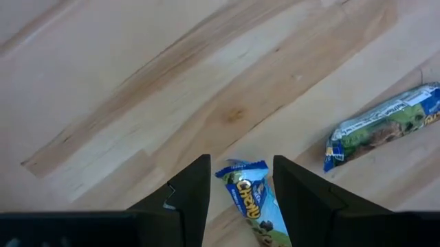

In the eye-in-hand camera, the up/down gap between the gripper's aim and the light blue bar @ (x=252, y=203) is fifty-six millimetres down.
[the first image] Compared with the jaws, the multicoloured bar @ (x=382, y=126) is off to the right.
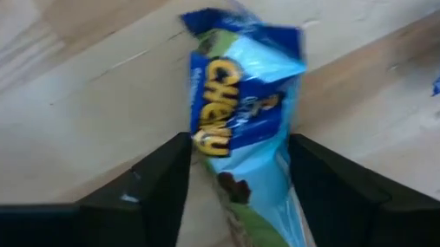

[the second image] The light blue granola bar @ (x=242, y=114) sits eighty-five millimetres from the camera.
